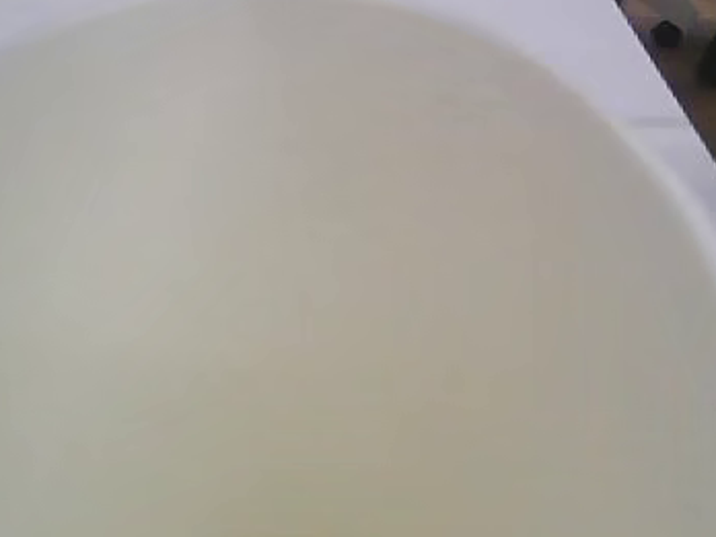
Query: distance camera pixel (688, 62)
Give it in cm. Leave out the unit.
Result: 216.8
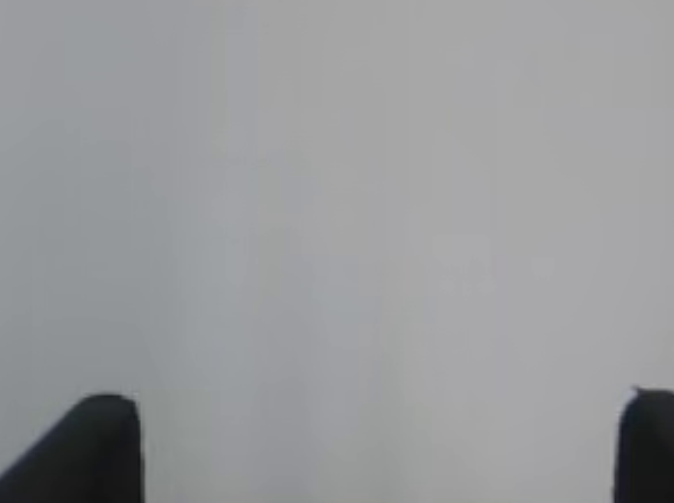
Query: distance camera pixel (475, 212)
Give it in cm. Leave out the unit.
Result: 38.5
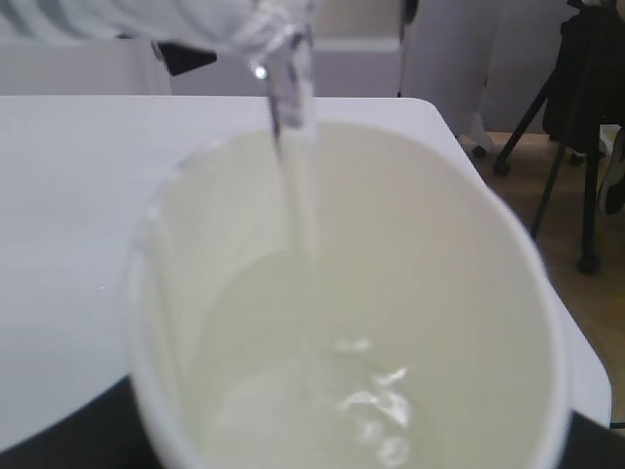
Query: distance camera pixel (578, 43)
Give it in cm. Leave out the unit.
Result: 142.5
